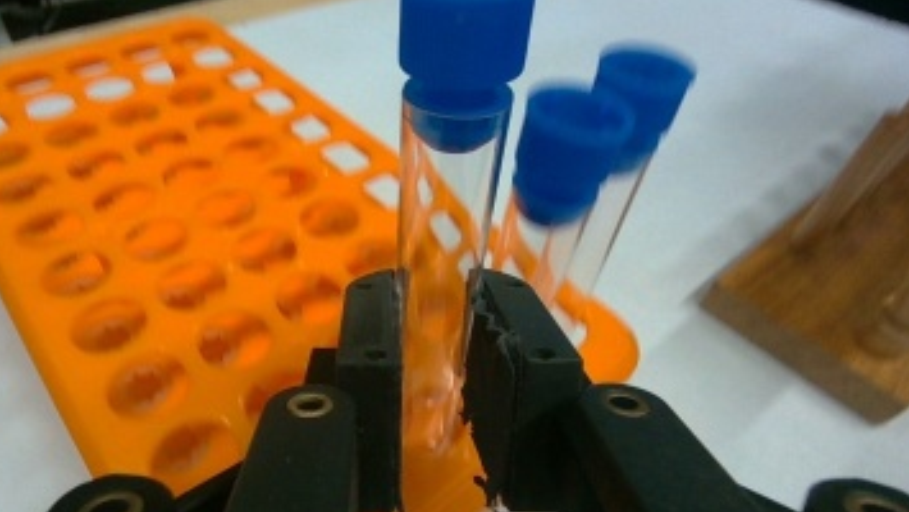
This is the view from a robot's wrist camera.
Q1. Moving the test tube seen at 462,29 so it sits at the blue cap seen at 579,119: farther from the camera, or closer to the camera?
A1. farther

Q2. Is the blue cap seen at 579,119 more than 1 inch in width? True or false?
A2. False

